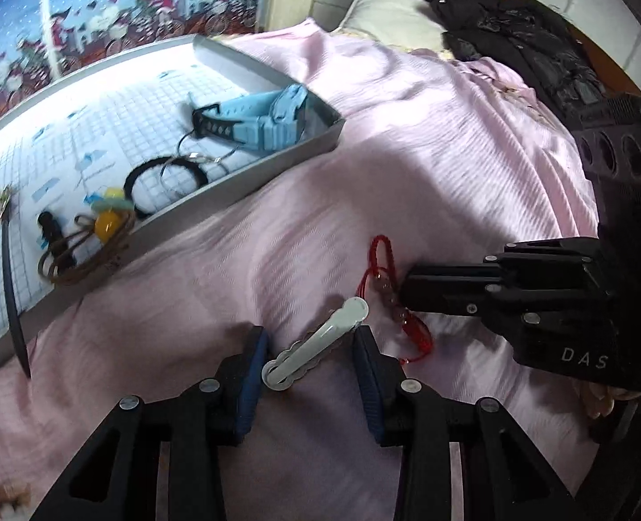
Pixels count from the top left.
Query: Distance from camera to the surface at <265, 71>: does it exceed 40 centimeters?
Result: no
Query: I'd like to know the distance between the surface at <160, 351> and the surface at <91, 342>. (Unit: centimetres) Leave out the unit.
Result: 3.6
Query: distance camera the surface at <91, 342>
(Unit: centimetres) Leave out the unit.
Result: 8.4
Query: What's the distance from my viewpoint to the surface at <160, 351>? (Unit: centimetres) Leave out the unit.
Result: 9.3
